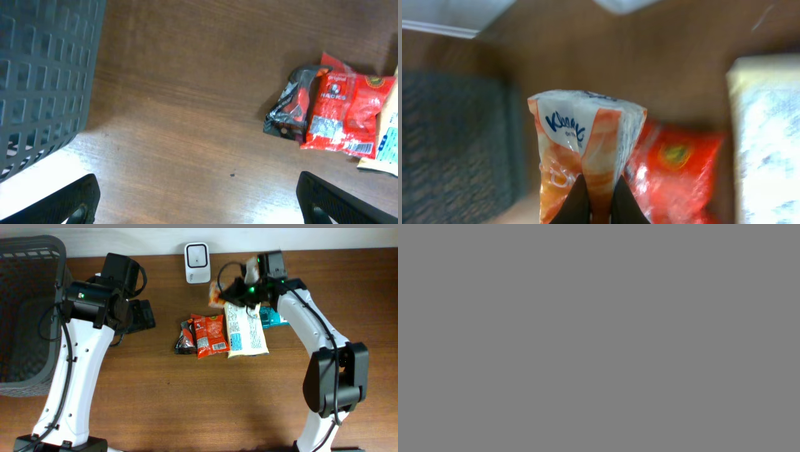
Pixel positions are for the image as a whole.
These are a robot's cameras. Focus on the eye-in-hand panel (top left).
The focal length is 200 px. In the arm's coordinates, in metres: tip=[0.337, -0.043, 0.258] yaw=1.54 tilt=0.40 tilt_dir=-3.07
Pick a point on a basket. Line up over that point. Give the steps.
Basket: pixel (43, 81)
Where the gripper would land: (205, 121)
Gap right in the picture ≈ -0.189 m
Gap up in the picture ≈ 0.059 m
Picture right, in the arm's axes = (cos(yaw), sin(yaw)) = (cos(1.54), sin(1.54)) = (0.031, 1.000)
Picture up, in the arm's axes = (-sin(yaw), cos(yaw)) = (-1.000, 0.031)
Move = gap right × picture right + gap up × picture up = -0.189 × (0.031, 1.000) + 0.059 × (-1.000, 0.031) = (-0.065, -0.187) m
Target = tip + move = (0.337, -0.043) + (-0.065, -0.187) = (0.272, -0.230) m
Length of the move = √((-0.065)² + (-0.187)²) = 0.198 m
Already lined up (within 0.02 m)? 0.198 ≥ 0.02, so no
